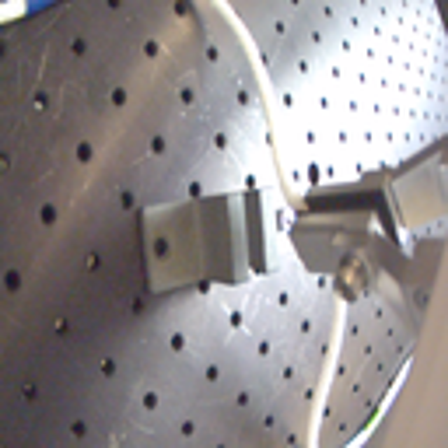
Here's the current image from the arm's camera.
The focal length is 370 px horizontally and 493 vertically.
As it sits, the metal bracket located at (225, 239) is 2.9 centimetres tall.
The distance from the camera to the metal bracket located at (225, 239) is 15.5 centimetres.
